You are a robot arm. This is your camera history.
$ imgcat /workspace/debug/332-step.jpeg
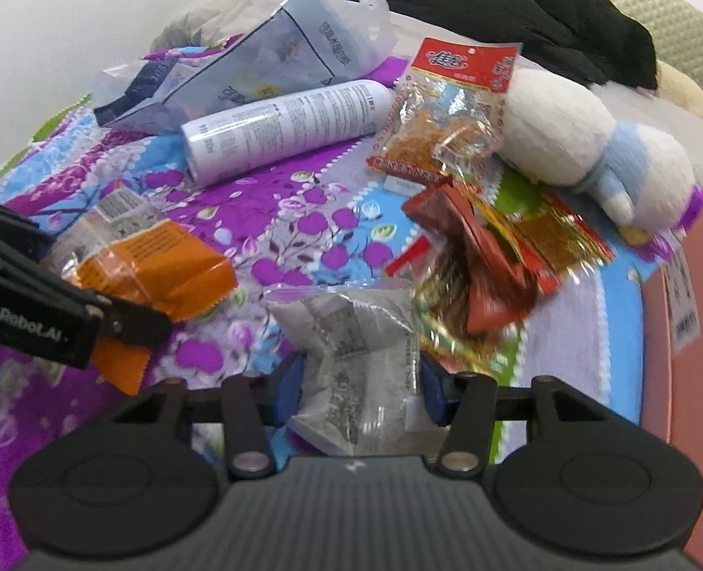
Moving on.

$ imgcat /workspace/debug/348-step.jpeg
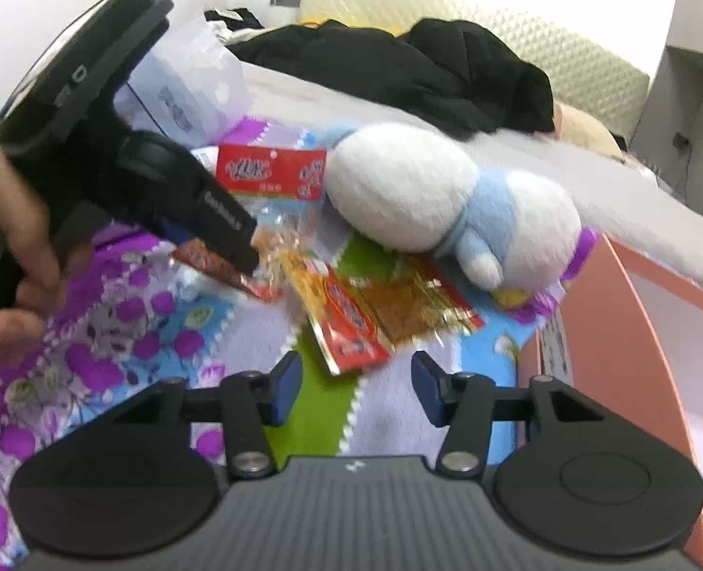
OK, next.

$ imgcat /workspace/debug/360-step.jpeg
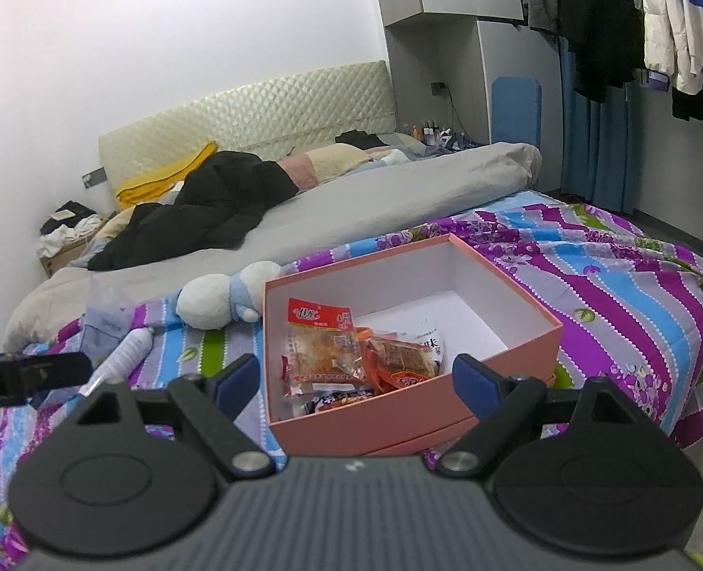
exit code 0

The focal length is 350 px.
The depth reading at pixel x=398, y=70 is 1978 millimetres.
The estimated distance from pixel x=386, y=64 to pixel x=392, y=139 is 685 millimetres.
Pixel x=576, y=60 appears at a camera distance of 1049 millimetres.
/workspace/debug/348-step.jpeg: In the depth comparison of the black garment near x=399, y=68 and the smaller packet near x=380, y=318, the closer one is the smaller packet.
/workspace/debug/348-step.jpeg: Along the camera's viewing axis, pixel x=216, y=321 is 225 millimetres out.
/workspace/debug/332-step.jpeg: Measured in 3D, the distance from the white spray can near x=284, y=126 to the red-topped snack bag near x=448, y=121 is 139 millimetres.
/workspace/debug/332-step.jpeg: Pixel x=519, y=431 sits 159 millimetres from the camera.
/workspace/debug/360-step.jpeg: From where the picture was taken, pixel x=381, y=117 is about 2062 millimetres away.
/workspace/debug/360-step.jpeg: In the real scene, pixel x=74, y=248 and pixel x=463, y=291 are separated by 1915 millimetres, point to point.
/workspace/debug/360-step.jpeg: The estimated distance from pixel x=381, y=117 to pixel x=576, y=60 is 1273 millimetres.
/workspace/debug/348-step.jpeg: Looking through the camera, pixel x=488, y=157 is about 450 millimetres away.
